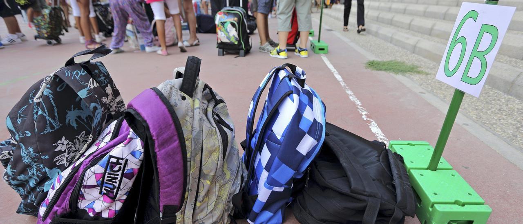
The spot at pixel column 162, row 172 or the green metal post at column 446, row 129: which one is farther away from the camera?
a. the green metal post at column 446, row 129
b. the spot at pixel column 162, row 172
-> a. the green metal post at column 446, row 129
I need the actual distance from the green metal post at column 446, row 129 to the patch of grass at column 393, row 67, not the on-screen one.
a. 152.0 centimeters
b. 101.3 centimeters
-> a. 152.0 centimeters
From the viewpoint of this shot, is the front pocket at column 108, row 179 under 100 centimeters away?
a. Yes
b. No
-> a. Yes
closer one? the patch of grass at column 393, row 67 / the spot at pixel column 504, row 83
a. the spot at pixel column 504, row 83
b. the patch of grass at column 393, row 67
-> a. the spot at pixel column 504, row 83
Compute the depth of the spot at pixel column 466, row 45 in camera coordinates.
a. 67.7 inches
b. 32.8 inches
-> b. 32.8 inches
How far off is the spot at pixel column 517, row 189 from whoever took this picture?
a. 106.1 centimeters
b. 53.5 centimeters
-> a. 106.1 centimeters
